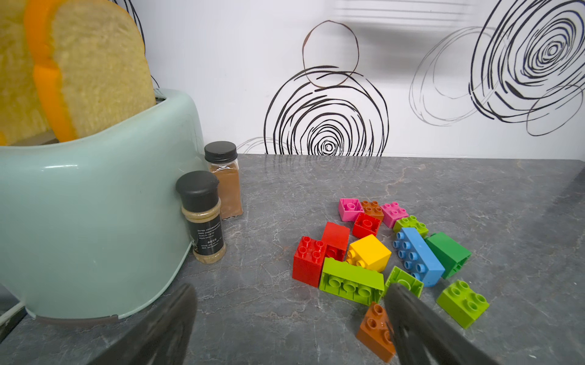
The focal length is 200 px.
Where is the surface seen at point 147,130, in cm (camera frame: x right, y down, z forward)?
(-12.5, -4.3, 17.9)

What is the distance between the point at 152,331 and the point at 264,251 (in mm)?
214

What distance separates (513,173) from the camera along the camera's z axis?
1.628 ft

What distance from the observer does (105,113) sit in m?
0.16

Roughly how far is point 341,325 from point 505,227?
338 millimetres

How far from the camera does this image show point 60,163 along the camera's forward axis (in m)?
0.13

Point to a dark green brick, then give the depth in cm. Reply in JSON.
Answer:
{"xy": [448, 252], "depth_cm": 25.1}

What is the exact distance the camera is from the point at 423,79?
0.47 m

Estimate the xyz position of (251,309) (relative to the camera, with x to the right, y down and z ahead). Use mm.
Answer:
(-41, 125, 217)

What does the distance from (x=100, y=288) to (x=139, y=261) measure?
3.1 centimetres

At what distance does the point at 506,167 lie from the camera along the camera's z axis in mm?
519

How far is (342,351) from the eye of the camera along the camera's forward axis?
191 mm

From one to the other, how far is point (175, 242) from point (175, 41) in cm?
40.2

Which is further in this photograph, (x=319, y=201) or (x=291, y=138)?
(x=291, y=138)

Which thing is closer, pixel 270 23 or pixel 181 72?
pixel 270 23

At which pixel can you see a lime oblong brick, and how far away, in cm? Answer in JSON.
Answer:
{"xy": [351, 280], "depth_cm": 21.4}

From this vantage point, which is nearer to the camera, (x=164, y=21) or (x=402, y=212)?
(x=402, y=212)

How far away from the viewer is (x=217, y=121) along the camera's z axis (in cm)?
49.2

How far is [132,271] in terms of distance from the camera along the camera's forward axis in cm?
18.3
